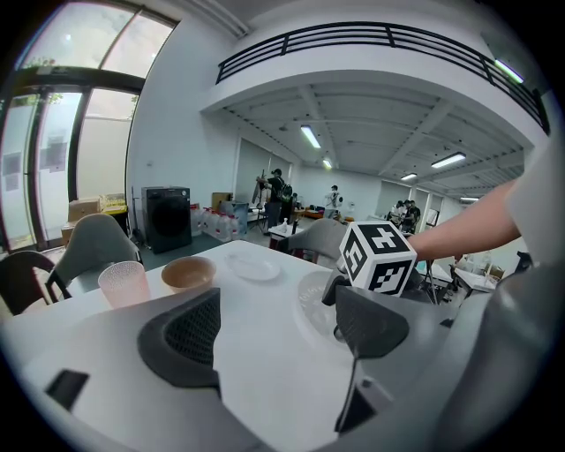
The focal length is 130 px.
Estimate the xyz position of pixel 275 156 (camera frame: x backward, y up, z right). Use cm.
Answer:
(-487.2, 261.5, -18.6)

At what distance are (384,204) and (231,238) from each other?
5836mm

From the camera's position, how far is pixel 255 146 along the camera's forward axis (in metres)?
3.791

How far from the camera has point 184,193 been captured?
63.04 inches

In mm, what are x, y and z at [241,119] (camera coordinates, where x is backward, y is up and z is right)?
(-2936, 2754, -1029)

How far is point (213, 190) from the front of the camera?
116.06 inches

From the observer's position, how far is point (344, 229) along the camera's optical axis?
1.044 m

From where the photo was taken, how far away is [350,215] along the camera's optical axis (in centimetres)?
527.7

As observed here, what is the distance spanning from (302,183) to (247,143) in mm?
3166

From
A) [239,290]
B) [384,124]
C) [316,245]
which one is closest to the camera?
[239,290]

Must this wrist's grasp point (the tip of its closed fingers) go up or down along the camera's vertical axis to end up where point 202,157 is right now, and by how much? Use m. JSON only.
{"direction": "up", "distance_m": 1.483}

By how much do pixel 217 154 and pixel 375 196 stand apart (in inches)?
228.11

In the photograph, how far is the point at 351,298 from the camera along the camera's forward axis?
0.138 metres

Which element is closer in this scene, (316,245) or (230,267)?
(230,267)

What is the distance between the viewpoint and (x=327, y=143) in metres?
3.612

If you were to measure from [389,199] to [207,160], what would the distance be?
650.6 centimetres

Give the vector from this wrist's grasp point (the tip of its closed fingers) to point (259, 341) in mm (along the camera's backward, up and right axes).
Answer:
(-77, -148, -45)

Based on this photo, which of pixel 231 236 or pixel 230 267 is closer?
pixel 230 267

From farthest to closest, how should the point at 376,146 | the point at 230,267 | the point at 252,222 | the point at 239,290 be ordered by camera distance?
the point at 252,222 → the point at 376,146 → the point at 230,267 → the point at 239,290

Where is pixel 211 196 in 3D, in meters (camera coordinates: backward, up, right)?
(-2.953, 0.662, -1.640)

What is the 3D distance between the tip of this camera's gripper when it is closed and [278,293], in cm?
23.4

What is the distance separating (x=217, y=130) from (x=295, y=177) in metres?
3.950

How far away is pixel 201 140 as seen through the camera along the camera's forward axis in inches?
91.28

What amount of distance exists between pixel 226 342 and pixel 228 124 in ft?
12.510

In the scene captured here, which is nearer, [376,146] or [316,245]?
[316,245]

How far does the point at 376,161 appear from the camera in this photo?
164.98 inches

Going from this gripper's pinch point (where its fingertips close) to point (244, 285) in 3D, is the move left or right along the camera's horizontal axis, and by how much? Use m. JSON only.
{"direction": "left", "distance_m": 0.101}
